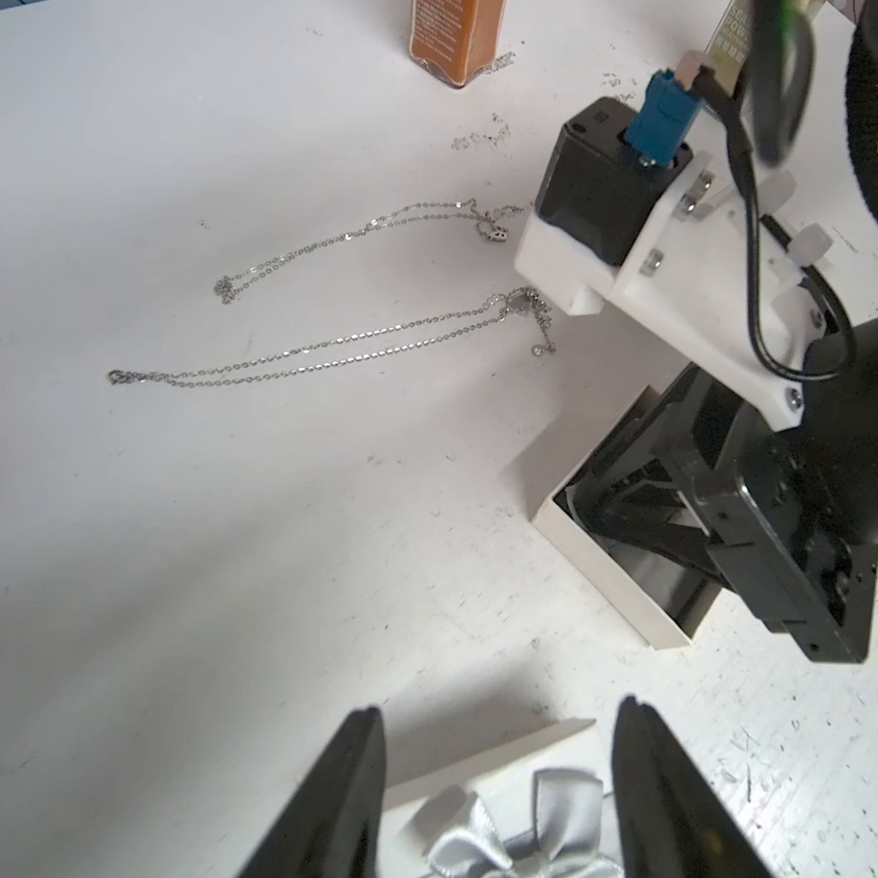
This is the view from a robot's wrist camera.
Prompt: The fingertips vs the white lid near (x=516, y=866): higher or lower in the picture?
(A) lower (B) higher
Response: B

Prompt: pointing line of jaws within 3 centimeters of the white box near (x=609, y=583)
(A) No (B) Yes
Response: A

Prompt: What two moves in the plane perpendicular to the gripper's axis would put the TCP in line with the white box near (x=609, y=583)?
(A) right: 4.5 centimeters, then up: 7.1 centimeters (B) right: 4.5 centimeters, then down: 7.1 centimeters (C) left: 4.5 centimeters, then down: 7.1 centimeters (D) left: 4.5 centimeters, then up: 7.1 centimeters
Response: B

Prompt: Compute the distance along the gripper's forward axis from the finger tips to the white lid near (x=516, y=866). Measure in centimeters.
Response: 2.1 centimeters

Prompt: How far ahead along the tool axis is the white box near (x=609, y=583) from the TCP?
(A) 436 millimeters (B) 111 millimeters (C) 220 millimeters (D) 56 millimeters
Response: B

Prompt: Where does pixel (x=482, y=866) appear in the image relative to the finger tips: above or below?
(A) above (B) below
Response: B

